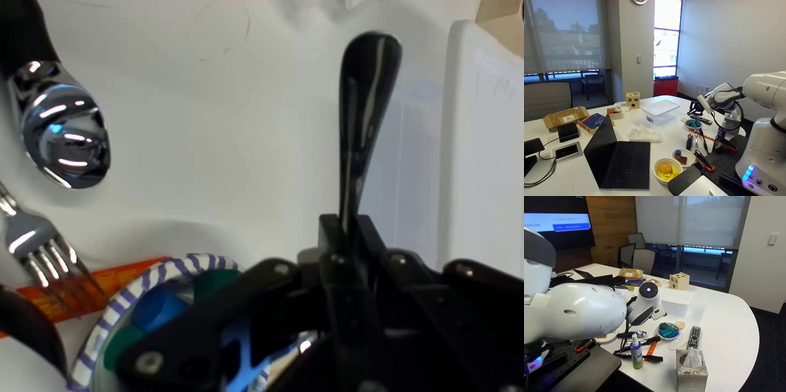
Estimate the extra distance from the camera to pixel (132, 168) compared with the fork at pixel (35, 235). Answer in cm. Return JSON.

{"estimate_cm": 4}

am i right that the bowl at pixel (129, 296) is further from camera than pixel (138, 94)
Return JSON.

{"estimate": false}

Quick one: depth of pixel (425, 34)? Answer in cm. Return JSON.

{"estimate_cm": 54}

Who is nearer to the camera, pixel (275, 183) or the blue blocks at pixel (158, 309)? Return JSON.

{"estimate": "blue blocks at pixel (158, 309)"}

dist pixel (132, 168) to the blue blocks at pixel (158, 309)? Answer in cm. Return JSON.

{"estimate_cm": 10}

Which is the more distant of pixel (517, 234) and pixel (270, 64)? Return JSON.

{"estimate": "pixel (517, 234)"}

